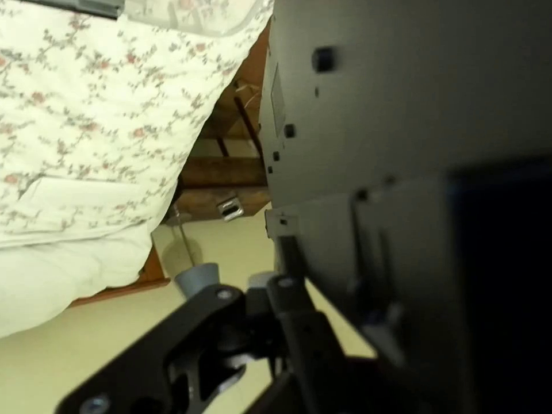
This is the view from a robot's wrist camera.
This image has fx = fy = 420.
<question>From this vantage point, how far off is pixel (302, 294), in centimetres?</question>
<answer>Maybe 12.2 centimetres.</answer>
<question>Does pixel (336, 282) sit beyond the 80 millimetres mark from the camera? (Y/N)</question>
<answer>Y</answer>
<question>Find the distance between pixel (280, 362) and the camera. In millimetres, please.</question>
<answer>About 110 millimetres.</answer>
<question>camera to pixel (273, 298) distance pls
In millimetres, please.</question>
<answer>Around 120 millimetres.</answer>
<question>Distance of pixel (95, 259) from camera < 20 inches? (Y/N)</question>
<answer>N</answer>
